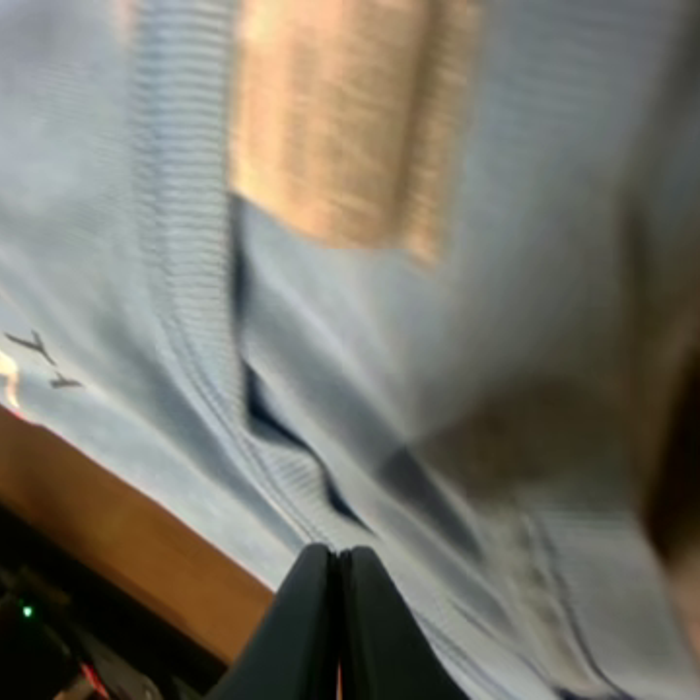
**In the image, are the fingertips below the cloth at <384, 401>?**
yes

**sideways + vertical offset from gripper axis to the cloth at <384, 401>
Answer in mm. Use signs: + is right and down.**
7, -23

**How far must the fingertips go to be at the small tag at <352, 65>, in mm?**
71

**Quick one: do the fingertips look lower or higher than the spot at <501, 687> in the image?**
higher

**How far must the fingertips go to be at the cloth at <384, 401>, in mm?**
28

